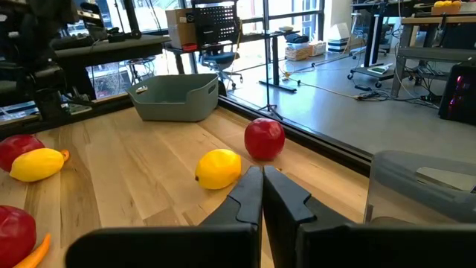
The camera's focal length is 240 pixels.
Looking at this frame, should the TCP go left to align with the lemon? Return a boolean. True
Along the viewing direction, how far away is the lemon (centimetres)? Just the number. 31.7
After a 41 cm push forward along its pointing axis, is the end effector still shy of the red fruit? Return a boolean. False
